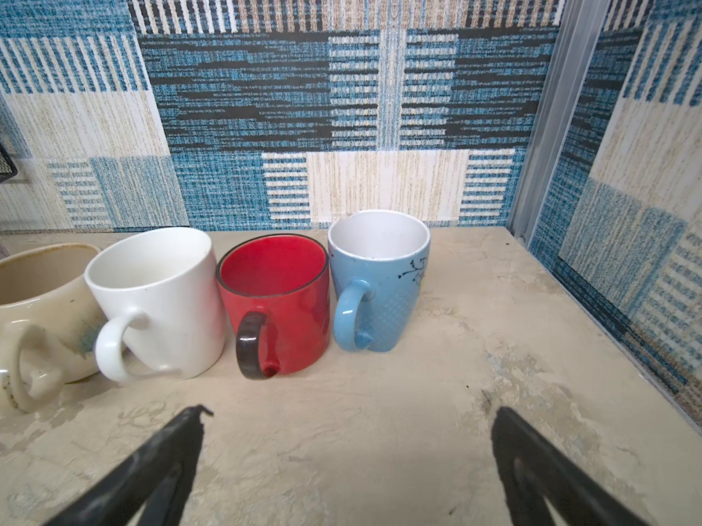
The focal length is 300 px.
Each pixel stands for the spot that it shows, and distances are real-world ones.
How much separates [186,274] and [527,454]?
20.1 centimetres

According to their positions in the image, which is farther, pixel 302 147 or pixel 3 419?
pixel 302 147

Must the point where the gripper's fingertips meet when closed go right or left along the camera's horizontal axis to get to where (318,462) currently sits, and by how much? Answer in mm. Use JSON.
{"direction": "left", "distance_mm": 20}

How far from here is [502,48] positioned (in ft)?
1.298

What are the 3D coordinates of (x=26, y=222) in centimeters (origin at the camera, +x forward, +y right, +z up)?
(49.6, -55.3, 6.5)

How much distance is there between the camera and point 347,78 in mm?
411

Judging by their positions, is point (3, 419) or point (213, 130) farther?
point (213, 130)

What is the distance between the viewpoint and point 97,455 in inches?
7.95

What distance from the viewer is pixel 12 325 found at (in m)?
0.190

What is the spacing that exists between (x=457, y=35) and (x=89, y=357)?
51.6 centimetres

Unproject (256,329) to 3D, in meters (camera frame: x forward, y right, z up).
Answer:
(0.188, -0.060, -0.040)

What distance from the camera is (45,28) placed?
0.375 m

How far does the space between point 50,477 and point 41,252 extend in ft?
0.539

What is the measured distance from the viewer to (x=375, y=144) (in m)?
0.453

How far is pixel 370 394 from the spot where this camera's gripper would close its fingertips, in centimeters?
15.4

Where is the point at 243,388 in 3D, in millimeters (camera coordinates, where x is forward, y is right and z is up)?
(243, -88, -96)

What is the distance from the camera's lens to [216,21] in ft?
1.235

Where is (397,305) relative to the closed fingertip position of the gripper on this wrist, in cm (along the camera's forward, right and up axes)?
(13.6, 3.8, 1.8)

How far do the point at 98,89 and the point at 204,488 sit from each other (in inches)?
19.71

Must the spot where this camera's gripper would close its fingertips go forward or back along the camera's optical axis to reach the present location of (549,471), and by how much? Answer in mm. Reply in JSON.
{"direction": "back", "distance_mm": 24}

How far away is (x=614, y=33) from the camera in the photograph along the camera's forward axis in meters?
0.336

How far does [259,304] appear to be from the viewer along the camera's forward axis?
20.1 centimetres

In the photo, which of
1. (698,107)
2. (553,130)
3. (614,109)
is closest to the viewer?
(698,107)

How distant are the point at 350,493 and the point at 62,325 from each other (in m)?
0.224

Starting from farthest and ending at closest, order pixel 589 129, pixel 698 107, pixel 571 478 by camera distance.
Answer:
pixel 589 129 > pixel 698 107 > pixel 571 478

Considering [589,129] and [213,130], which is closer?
[589,129]

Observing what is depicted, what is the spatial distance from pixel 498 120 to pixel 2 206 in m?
0.807
